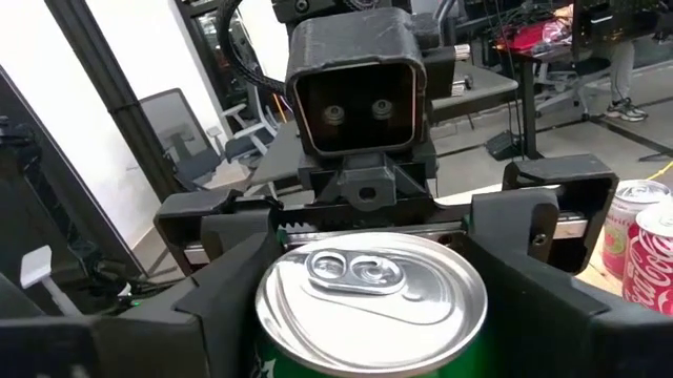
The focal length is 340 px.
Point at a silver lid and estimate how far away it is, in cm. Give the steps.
Pixel: (370, 303)
Edges: (256, 305), (486, 305)
Size in the image = 486 - 256 = 230 px
Actual size: about 5.2 cm
Depth = focal length * actual size / size in the image = 340 * 5.2 / 230 = 7.7 cm
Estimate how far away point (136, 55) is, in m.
2.786
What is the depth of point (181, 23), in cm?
305.4
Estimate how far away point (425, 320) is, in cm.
7.3
